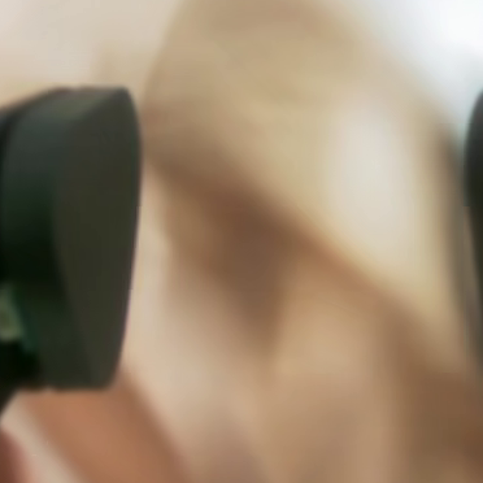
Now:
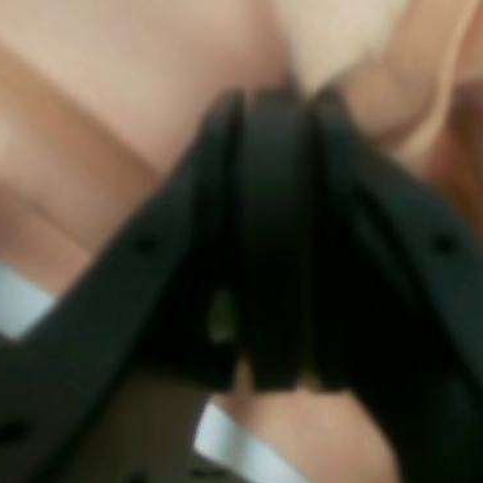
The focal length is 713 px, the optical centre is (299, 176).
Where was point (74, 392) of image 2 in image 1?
on the gripper
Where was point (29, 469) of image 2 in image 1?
on the gripper
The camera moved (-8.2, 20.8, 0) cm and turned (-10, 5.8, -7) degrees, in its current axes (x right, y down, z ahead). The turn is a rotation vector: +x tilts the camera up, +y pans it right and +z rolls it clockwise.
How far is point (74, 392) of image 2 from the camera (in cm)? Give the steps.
In image 1: it moves with the camera, so can't triangulate
Depth ≈ 6.2 cm
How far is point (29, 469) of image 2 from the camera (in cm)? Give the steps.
In image 1: it moves with the camera, so can't triangulate
Depth ≈ 5.4 cm
